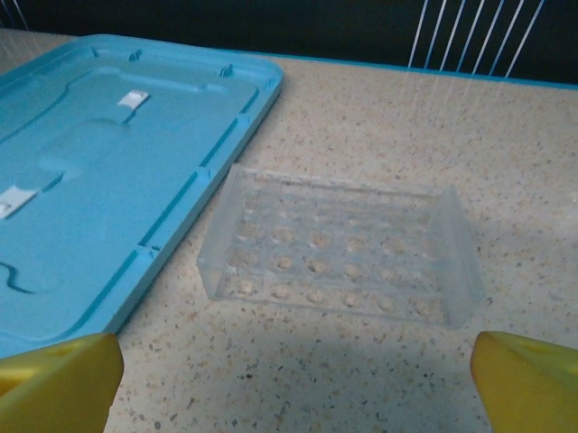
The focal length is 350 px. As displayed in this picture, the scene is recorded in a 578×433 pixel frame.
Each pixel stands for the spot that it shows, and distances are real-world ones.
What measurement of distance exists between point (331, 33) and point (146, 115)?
0.775ft

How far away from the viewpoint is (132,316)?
0.184 metres

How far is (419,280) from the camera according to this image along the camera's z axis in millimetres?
202

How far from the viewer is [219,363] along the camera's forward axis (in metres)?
0.168

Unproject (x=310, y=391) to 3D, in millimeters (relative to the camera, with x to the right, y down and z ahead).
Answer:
(9, 79, 161)

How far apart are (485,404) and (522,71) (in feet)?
1.420

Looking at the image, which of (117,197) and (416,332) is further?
(117,197)

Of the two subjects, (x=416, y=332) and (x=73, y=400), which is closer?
(x=73, y=400)

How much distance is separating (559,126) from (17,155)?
1.482 feet

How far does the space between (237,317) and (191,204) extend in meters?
0.087

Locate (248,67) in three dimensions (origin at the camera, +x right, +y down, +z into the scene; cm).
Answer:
(-4.2, -15.7, 36.0)

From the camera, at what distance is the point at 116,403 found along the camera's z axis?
0.155m

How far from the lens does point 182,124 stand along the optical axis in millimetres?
295

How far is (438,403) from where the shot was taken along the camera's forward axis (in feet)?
0.520

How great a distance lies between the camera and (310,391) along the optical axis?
0.161 metres

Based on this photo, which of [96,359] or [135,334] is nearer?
[96,359]

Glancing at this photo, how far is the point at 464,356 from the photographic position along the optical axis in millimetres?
174
